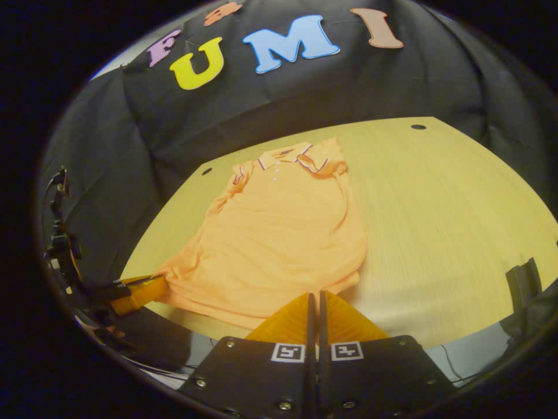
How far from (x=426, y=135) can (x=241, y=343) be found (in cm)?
64.4

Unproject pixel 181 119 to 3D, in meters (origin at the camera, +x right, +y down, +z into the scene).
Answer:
(-0.520, -0.505, 0.733)

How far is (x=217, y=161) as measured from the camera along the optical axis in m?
0.791

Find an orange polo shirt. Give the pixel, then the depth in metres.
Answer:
(276, 238), 0.289 metres

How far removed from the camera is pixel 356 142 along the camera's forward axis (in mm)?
474

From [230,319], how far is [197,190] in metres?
0.512

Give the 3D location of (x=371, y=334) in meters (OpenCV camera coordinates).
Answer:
(0.045, 0.077, 0.068)

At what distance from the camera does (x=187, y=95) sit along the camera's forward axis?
0.644 metres

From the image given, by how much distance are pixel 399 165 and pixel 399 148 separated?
0.318ft

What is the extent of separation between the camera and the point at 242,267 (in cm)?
26.0

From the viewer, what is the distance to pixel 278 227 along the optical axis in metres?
0.309

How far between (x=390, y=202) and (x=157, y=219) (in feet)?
2.319

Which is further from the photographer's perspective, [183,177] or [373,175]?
[183,177]

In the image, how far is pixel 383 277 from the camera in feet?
0.589

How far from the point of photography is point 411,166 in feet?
1.005

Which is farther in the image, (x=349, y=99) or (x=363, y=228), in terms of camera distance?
(x=349, y=99)

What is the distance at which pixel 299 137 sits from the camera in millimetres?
659

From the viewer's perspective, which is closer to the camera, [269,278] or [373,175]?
[269,278]
